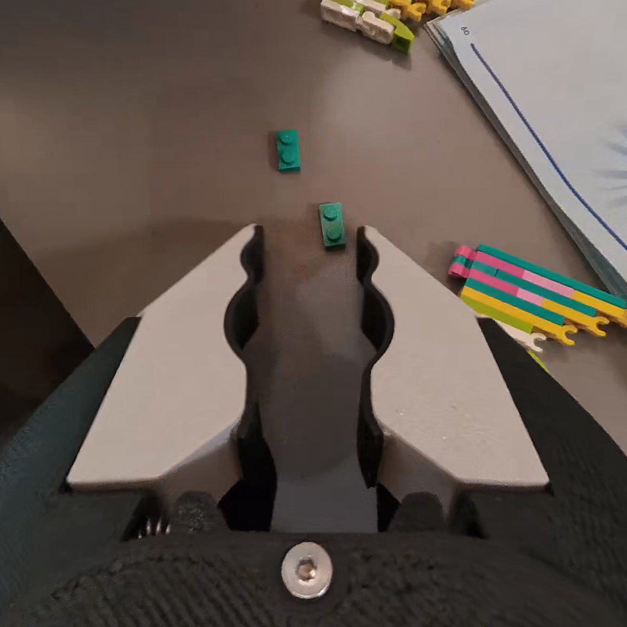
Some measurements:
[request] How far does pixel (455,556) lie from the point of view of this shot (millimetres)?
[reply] Approximately 55 mm
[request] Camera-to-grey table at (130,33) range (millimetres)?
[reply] Approximately 173 mm
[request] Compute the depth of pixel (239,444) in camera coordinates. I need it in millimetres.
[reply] Approximately 74 mm
